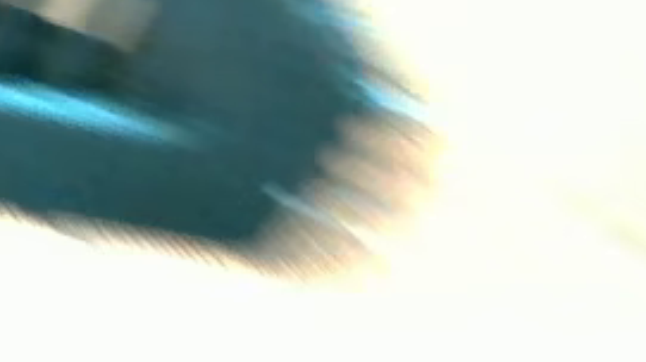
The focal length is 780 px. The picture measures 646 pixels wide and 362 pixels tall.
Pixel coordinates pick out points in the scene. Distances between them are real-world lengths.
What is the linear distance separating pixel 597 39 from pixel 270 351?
13.39 inches

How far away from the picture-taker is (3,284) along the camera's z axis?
67.3 cm

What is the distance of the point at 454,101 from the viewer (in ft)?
2.528

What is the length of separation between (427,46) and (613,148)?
22.2 cm

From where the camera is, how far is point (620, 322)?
1.890ft

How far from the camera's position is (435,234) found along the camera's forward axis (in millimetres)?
666

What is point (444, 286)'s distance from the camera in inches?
24.46

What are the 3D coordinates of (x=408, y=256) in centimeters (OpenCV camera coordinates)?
(7.1, 6.2, 65.0)

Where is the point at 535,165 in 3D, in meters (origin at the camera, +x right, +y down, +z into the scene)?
(0.193, -0.015, 0.710)

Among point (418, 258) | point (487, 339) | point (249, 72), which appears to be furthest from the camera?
point (418, 258)

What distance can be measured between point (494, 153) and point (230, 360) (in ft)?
1.044

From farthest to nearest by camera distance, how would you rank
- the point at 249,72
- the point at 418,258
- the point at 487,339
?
the point at 418,258
the point at 487,339
the point at 249,72

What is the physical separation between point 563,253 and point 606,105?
12.4cm

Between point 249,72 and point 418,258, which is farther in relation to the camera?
point 418,258

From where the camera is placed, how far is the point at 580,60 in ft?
1.977

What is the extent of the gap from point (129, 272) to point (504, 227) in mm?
323

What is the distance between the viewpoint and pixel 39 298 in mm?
657

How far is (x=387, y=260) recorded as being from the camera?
2.125ft

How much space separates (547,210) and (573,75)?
0.122 metres

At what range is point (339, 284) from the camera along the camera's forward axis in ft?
2.083

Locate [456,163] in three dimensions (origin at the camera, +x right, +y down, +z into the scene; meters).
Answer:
(0.125, -0.017, 0.729)

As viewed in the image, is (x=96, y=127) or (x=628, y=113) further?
(x=628, y=113)
